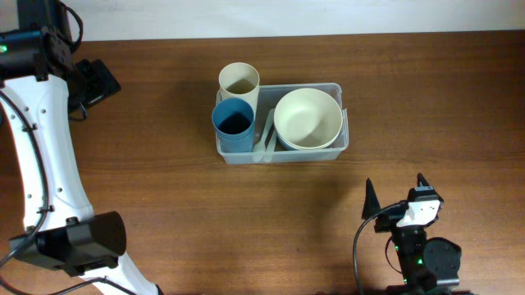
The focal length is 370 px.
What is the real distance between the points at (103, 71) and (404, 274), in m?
0.63
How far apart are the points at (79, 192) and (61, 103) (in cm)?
11.1
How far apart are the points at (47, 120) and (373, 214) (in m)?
0.55
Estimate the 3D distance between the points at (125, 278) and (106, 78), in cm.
33.2
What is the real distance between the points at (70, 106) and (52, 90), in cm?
17.8
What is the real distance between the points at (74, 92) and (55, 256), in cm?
24.0
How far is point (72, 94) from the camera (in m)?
0.56
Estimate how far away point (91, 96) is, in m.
0.61
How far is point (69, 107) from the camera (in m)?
0.60
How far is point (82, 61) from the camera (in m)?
0.62
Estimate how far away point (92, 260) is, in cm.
49.5
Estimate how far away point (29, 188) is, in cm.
42.7
